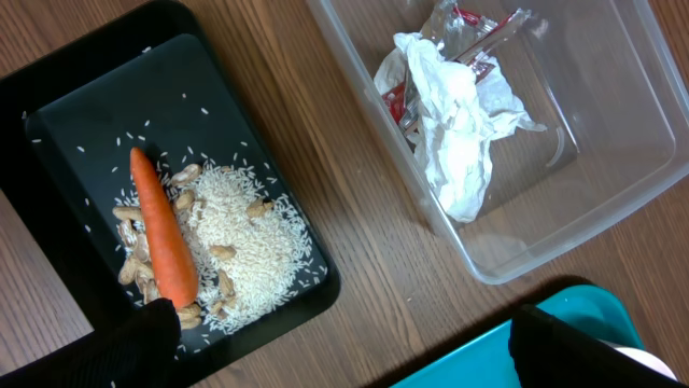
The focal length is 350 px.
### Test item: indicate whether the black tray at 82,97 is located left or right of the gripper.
left

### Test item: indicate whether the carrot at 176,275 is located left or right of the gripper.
left

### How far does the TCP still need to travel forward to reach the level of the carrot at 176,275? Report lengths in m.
0.153 metres

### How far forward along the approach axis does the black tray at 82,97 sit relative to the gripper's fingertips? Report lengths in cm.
22.6 centimetres

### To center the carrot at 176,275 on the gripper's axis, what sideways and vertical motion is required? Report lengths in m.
left by 0.137 metres, down by 0.110 metres

